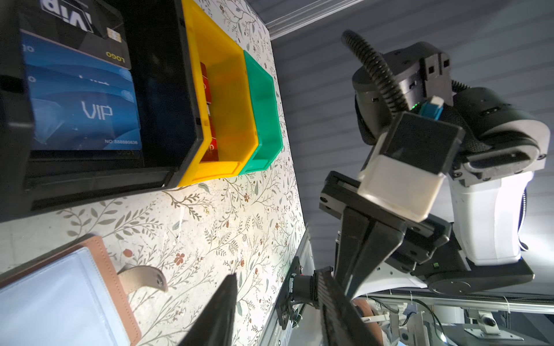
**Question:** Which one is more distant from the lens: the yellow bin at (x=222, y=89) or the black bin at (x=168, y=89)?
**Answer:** The yellow bin sits farther back.

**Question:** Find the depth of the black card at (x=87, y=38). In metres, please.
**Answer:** Roughly 0.160 metres.

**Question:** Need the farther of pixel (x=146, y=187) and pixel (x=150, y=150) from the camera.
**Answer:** Pixel (x=150, y=150) is the more distant one.

